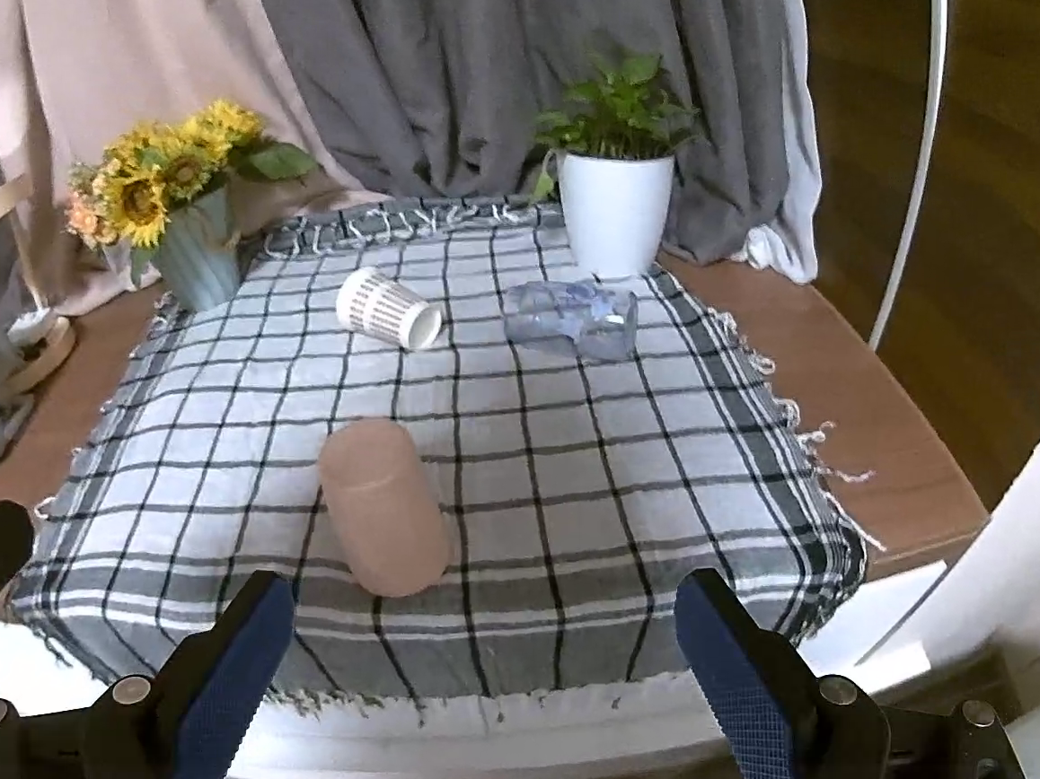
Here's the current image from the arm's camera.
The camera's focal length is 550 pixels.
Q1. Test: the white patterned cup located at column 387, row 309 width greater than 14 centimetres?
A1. No.

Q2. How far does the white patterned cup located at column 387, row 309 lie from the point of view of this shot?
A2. 0.54 metres.

